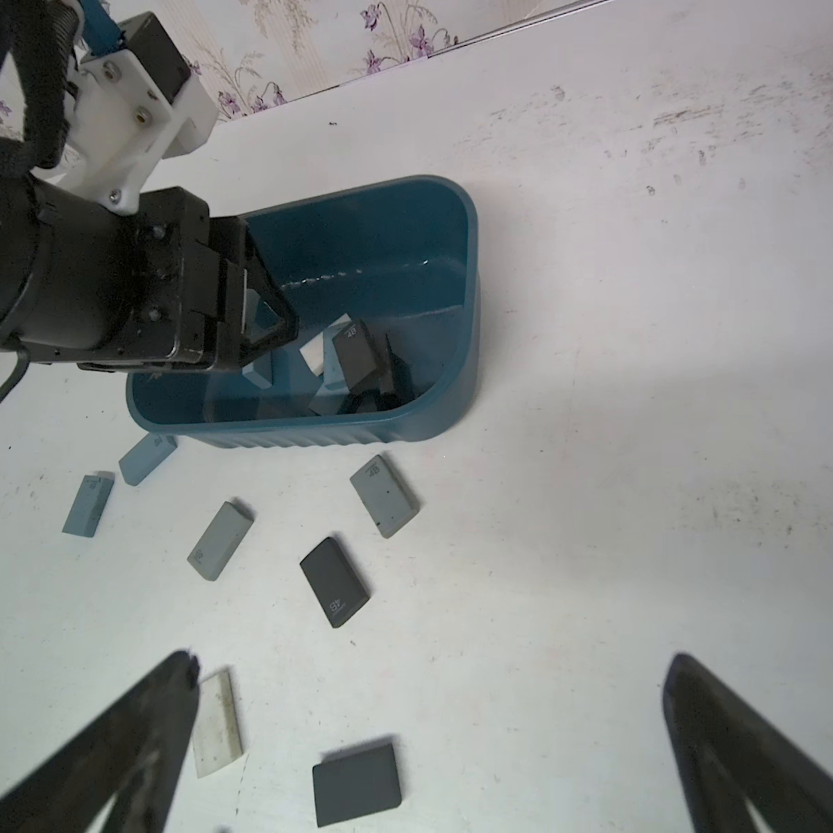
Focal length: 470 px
Say whether the grey eraser seen at x=230, y=525 is less than 160 millimetres from the pincer tips.
[A] No
[B] Yes
=> A
Which is closer to the end-of-arm tool, the small blue eraser seen at x=90, y=498 or the black eraser seen at x=341, y=594?
[A] the black eraser
[B] the small blue eraser
=> A
